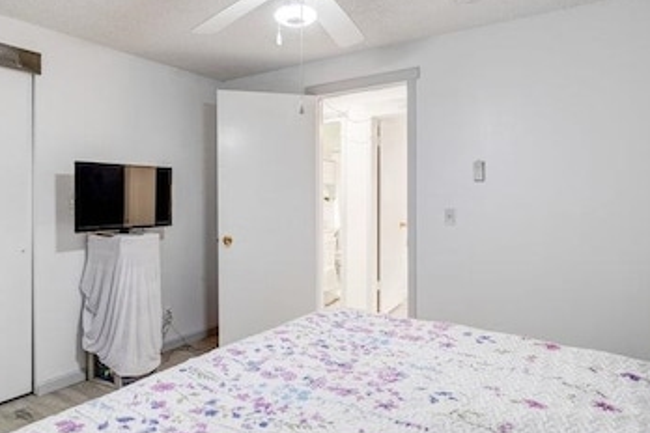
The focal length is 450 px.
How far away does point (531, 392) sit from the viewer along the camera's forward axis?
149cm

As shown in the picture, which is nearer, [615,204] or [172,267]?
[615,204]

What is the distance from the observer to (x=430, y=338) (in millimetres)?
1995

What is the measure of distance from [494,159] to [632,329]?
1157 millimetres

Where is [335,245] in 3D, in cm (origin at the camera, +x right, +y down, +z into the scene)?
(10, 30, 485)

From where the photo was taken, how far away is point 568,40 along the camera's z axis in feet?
8.30

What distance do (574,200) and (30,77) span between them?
3308 millimetres

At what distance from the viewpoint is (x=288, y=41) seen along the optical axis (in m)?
3.01

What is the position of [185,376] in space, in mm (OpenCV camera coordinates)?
(-491, 554, 1577)

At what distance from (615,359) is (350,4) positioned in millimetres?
2075

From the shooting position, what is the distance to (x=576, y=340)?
2590 mm

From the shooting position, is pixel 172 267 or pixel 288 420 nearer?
pixel 288 420

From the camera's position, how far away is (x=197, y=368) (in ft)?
5.39

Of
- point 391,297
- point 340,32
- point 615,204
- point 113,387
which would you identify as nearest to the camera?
point 340,32

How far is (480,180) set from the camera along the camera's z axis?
2844mm

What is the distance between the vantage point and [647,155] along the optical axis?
7.78 ft

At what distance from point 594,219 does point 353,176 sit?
2.26m

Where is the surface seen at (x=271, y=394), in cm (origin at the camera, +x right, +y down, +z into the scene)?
(-18, 57, 146)

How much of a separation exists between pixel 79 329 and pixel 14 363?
420mm

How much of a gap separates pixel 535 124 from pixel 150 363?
2.82 metres

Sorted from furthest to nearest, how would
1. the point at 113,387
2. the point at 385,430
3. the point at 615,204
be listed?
the point at 113,387 → the point at 615,204 → the point at 385,430

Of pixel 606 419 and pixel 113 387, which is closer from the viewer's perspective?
pixel 606 419

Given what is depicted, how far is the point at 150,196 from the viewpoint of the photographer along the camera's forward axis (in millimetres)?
3096
